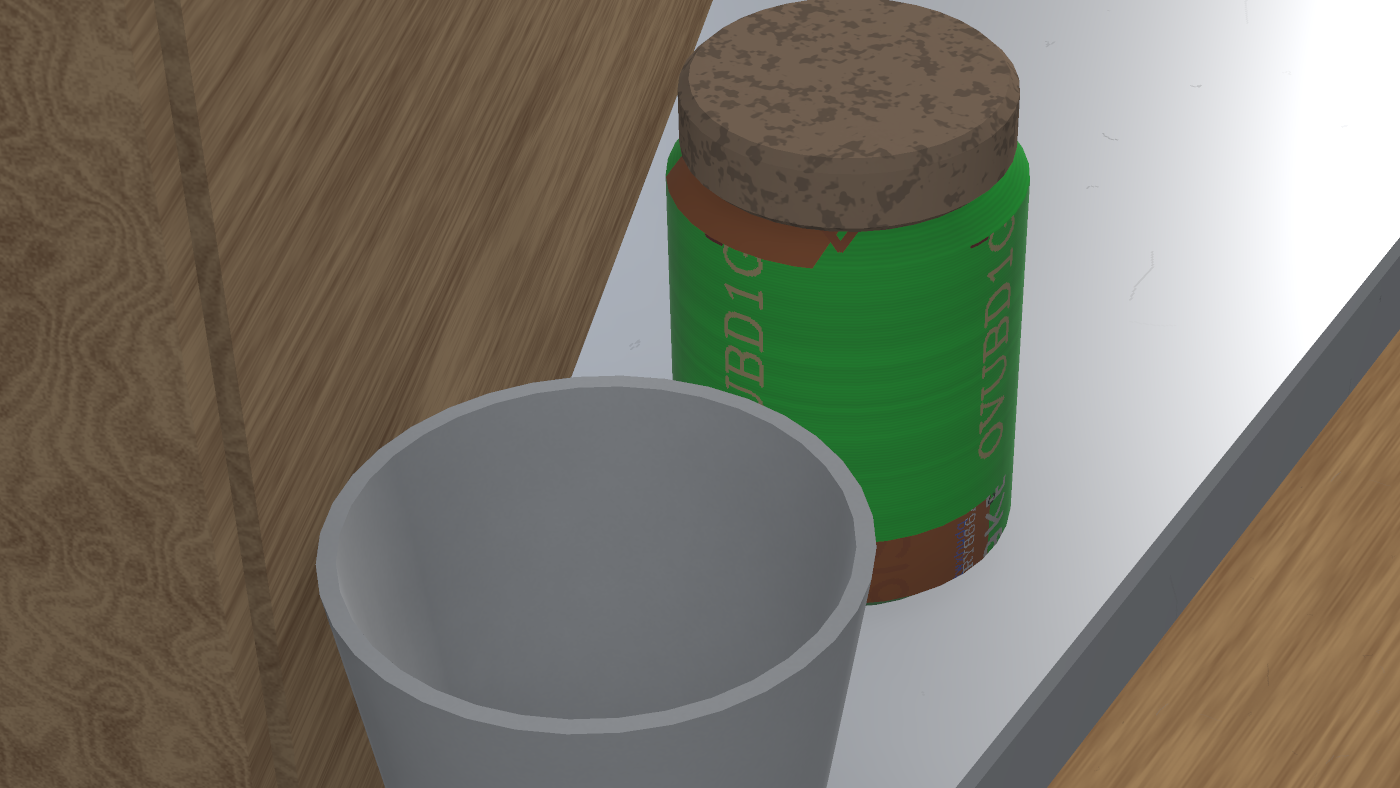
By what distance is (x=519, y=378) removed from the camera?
0.543m

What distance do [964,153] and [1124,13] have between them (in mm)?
260

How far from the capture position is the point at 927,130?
1.555ft

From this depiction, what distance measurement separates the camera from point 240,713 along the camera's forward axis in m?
0.400

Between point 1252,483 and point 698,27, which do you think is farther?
point 698,27

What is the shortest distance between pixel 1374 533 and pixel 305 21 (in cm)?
142.8

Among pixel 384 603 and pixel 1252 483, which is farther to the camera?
pixel 1252 483

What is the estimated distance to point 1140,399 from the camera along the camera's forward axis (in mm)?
581

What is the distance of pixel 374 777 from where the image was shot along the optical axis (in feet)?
1.518

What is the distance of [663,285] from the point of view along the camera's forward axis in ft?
2.032

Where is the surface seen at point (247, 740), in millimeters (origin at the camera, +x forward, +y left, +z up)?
(404, 67, -51)

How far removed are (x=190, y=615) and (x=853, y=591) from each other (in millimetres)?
96

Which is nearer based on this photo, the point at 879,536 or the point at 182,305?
the point at 182,305

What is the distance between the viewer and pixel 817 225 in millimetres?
474

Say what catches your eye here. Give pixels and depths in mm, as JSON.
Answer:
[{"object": "jar", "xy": [861, 258], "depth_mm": 476}]

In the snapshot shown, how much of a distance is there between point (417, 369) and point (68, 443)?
10.0 centimetres

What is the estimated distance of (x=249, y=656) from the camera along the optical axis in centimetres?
40.1

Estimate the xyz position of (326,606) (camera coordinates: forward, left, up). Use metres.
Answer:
(0.401, 0.055, -0.031)
